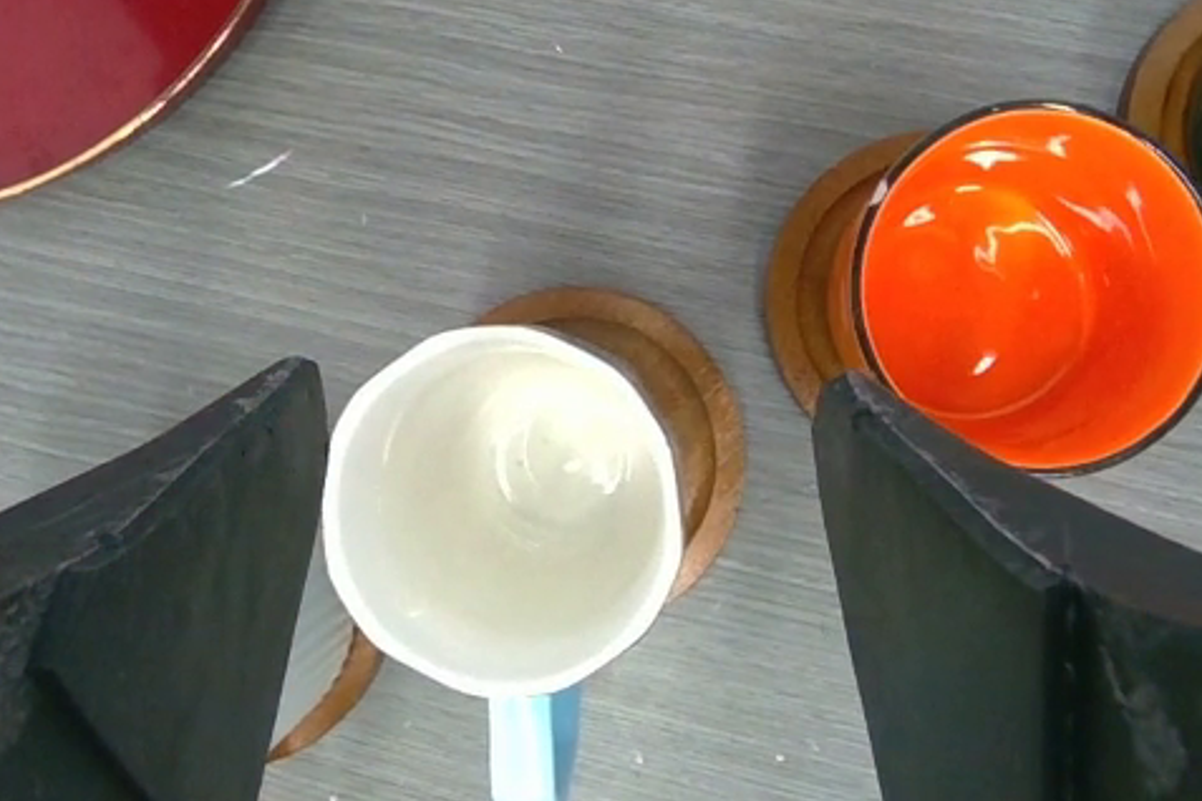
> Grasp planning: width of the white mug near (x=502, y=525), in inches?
Side to side, the width of the white mug near (x=502, y=525) is about 3.1 inches.
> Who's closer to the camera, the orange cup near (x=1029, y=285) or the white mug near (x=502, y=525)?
Comparing the orange cup near (x=1029, y=285) with the white mug near (x=502, y=525), the nearer to the camera is the white mug.
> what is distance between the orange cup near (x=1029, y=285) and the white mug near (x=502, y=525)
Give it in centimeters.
Measured in 3D, the distance from the orange cup near (x=1029, y=285) to the white mug near (x=502, y=525) is 18.2 centimeters.
